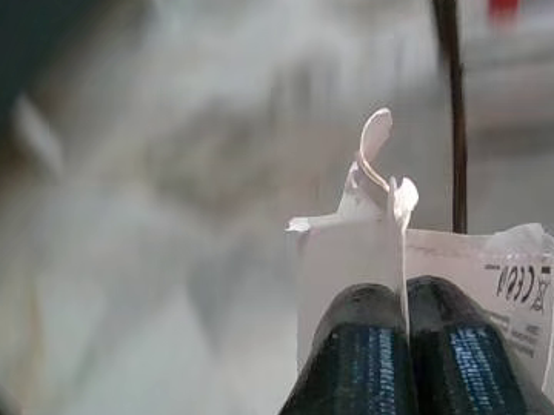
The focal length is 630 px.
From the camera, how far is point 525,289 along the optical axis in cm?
10.6

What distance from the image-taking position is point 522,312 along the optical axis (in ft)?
0.343

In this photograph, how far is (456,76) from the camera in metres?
0.943

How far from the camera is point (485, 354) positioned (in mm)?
64

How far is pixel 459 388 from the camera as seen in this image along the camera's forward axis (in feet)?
0.201

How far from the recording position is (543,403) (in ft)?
0.198

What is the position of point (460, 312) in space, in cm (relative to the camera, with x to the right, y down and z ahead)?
(2.2, 1.3, 7.4)

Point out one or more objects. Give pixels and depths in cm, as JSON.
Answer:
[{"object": "torn white paper scrap", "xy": [508, 285], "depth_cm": 11.0}]

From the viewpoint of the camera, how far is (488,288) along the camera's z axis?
11.3cm

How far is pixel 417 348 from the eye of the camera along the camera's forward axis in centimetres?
7.1
